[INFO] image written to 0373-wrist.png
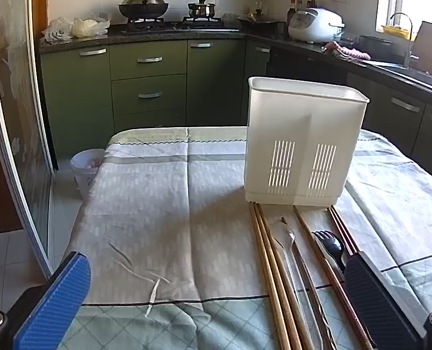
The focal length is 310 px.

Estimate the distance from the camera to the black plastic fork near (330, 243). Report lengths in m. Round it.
0.3 meters
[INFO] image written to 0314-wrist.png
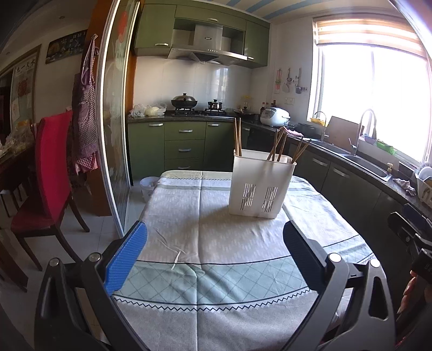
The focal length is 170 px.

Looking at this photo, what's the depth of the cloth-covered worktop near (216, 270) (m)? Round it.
0.3 meters
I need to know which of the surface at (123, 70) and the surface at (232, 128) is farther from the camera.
The surface at (232, 128)
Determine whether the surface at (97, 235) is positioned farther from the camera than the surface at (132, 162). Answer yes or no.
No
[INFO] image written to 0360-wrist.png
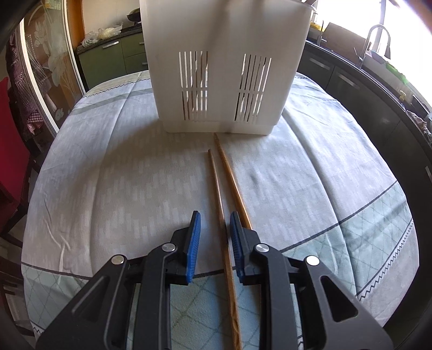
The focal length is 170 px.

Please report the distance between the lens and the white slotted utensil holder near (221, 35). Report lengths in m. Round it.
0.1 meters
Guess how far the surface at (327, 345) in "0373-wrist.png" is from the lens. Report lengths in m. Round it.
0.2 meters
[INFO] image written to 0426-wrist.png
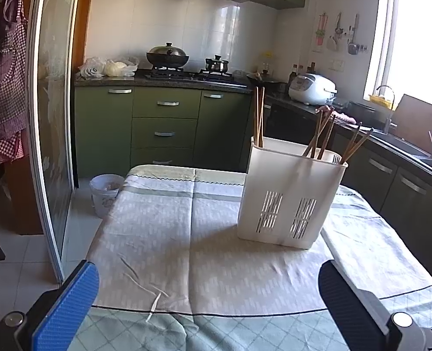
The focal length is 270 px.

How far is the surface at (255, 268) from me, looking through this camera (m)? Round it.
0.4 meters
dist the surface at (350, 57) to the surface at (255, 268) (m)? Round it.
1.9 meters
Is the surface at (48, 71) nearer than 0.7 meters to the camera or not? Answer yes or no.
No
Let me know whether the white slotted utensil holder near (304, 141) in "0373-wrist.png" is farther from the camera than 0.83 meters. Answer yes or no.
No
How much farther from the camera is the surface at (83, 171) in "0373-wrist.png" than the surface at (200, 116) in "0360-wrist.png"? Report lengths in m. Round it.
1.3 meters
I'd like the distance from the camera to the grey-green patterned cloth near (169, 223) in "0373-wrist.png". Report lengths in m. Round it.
0.4 meters
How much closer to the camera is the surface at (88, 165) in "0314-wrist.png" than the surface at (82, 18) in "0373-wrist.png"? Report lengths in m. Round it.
0.8 meters
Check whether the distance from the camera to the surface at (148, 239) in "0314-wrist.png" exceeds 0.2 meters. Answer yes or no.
Yes
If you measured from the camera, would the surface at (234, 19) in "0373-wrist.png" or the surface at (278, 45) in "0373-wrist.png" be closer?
The surface at (278, 45) in "0373-wrist.png"
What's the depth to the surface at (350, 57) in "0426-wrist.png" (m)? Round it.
1.7 meters
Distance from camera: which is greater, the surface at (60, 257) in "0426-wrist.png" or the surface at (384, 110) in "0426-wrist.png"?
The surface at (384, 110) in "0426-wrist.png"
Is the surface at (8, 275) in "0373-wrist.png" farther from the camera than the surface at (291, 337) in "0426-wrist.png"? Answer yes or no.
Yes
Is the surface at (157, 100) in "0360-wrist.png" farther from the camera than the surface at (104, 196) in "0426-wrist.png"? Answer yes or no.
No
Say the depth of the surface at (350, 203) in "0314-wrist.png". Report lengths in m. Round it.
0.7 meters
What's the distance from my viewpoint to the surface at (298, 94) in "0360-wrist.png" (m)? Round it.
0.3 meters
